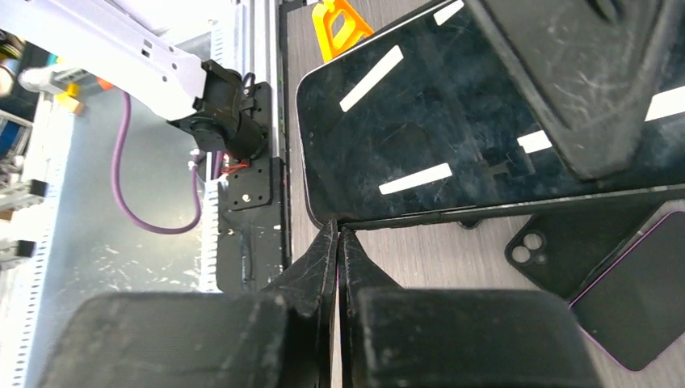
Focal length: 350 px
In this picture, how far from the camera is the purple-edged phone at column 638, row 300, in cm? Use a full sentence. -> Along the camera's viewing axis, the purple-edged phone at column 638, row 300 is 31.3 cm out.
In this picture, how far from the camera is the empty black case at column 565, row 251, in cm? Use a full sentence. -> Along the camera's viewing axis, the empty black case at column 565, row 251 is 34.5 cm out.
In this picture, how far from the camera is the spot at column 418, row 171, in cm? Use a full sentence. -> Along the camera's viewing axis, the spot at column 418, row 171 is 12.4 cm out.
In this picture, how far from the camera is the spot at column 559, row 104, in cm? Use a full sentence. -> Along the camera's viewing axis, the spot at column 559, row 104 is 8.7 cm out.
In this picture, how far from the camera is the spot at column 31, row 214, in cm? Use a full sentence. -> Along the camera's viewing axis, the spot at column 31, row 214 is 66.5 cm out.
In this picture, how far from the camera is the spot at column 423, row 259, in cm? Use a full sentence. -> Along the camera's viewing axis, the spot at column 423, row 259 is 39.6 cm out.
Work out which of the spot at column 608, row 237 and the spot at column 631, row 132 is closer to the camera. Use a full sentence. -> Comparing the spot at column 608, row 237 and the spot at column 631, row 132, the smaller distance from the camera belongs to the spot at column 631, row 132.
